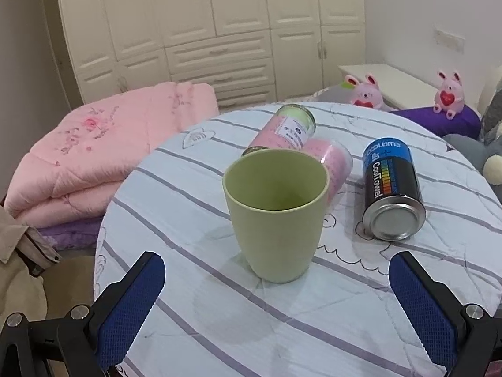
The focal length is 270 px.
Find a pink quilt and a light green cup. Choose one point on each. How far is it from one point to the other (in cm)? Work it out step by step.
Pink quilt: pixel (73, 171), depth ≈ 75.2 cm
Light green cup: pixel (275, 190), depth ≈ 25.0 cm
Gap in the image plane ≈ 69.5 cm
Depth gap = 75.2 − 25.0 = 50.2 cm
Distance = √(gap in the image plane² + depth gap²) = √(69.5² + 50.2²) = 85.7 cm
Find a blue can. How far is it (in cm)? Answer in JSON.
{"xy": [395, 211], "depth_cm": 23.7}
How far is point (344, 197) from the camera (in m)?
0.326
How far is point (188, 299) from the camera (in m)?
0.226
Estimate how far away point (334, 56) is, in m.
2.040
